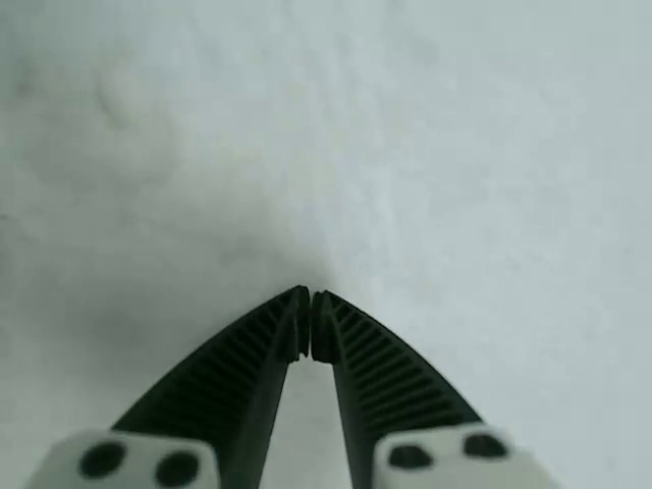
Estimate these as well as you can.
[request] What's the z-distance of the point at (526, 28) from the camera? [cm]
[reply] 10.6 centimetres.
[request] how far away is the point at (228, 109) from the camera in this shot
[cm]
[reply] 11.2 centimetres.
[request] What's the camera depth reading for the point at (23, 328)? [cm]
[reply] 12.7 centimetres.
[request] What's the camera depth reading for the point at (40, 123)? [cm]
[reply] 11.2 centimetres.
